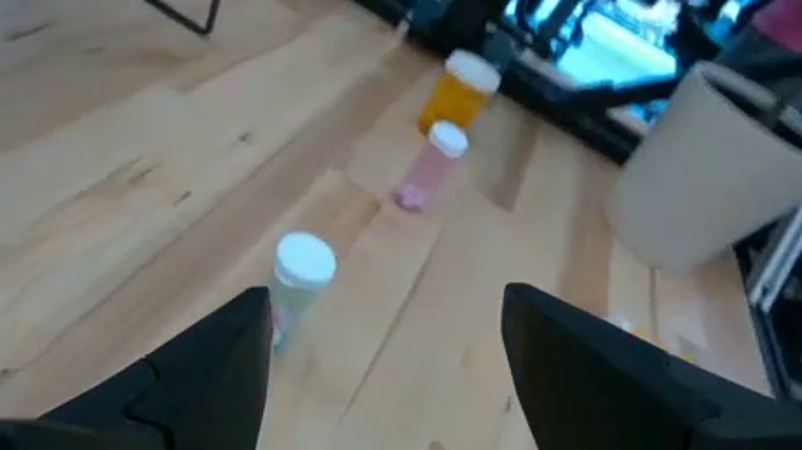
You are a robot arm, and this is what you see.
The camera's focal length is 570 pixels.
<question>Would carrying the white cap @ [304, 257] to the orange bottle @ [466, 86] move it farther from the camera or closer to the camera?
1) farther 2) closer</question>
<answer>1)</answer>
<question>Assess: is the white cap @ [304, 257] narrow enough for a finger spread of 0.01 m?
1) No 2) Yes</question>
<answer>1)</answer>
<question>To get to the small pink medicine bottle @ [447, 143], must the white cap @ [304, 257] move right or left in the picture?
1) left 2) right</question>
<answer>2)</answer>
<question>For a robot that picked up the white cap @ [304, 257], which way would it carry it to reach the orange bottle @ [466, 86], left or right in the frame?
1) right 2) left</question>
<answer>1)</answer>
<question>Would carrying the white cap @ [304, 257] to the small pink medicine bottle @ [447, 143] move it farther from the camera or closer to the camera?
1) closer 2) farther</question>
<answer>2)</answer>
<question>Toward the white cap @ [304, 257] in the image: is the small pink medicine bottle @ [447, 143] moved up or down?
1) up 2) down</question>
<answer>2)</answer>
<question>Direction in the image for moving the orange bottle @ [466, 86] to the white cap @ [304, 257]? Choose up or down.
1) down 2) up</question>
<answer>1)</answer>
